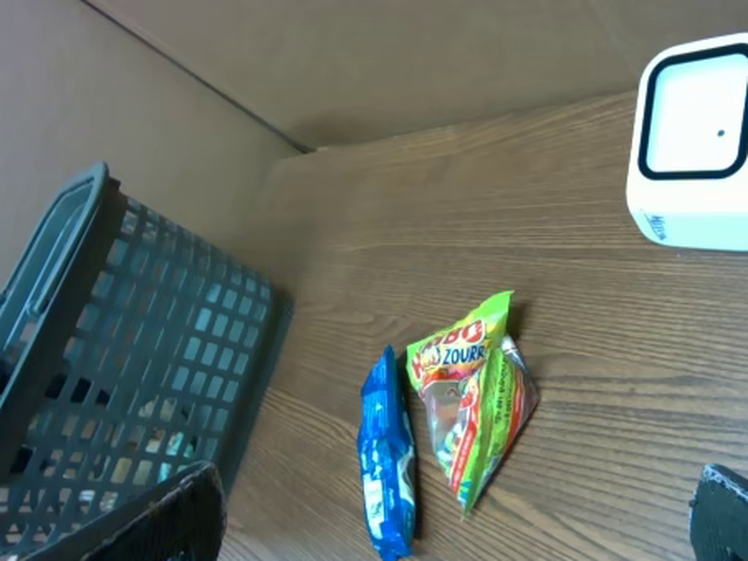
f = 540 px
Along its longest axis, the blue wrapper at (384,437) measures 17.0 centimeters.
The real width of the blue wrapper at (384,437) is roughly 4.8 centimeters.
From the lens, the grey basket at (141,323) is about 58.5 centimeters away.
